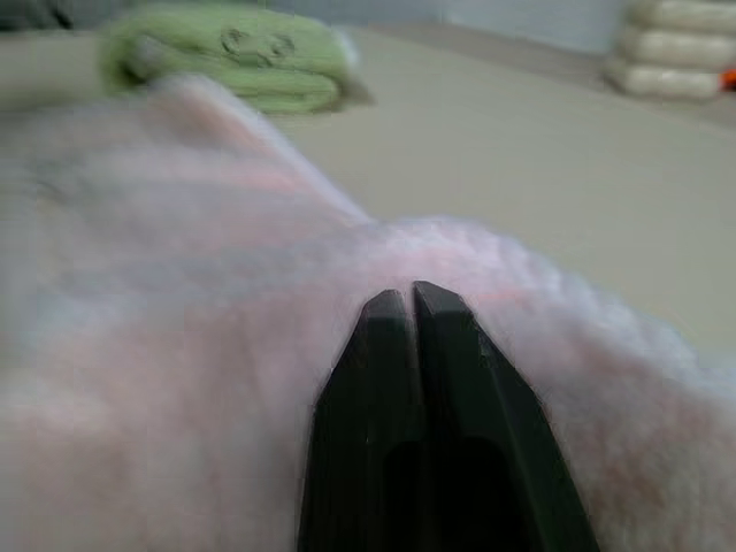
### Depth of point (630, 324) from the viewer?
approximately 91 mm

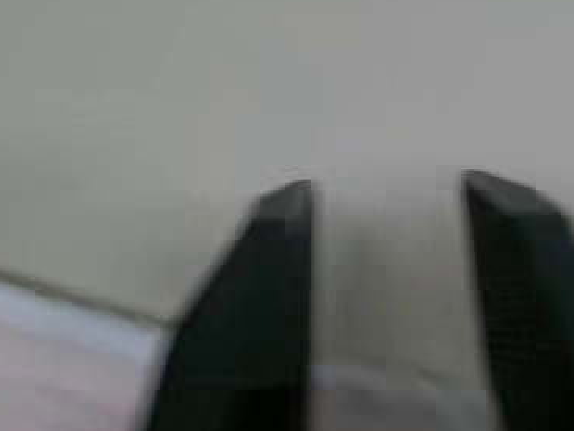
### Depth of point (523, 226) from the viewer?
approximately 74 mm

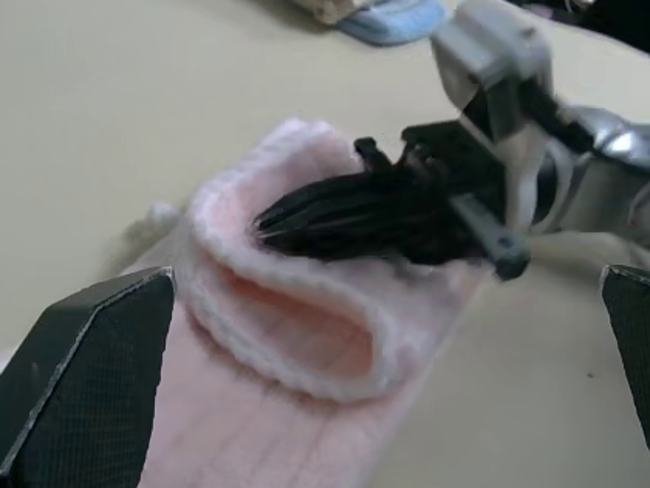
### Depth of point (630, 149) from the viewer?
approximately 260 mm

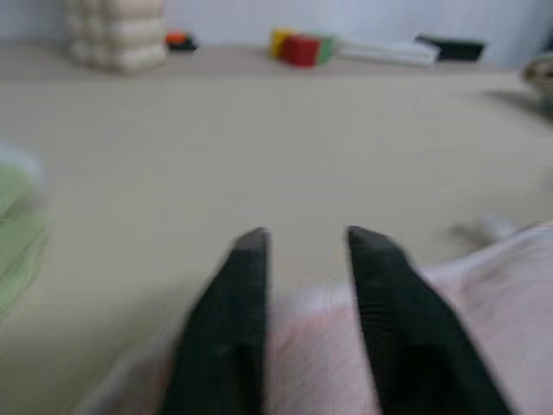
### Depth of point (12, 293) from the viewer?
approximately 131 mm

